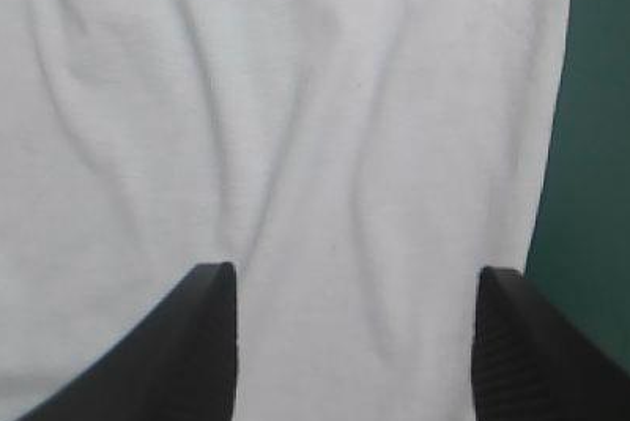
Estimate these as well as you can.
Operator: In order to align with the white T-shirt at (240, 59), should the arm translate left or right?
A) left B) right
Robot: A) left
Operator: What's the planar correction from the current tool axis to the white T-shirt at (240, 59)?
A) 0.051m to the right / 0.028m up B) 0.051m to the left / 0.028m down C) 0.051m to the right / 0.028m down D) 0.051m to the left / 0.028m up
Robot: B) 0.051m to the left / 0.028m down
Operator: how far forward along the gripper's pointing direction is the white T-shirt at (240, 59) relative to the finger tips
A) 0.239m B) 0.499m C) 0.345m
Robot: A) 0.239m
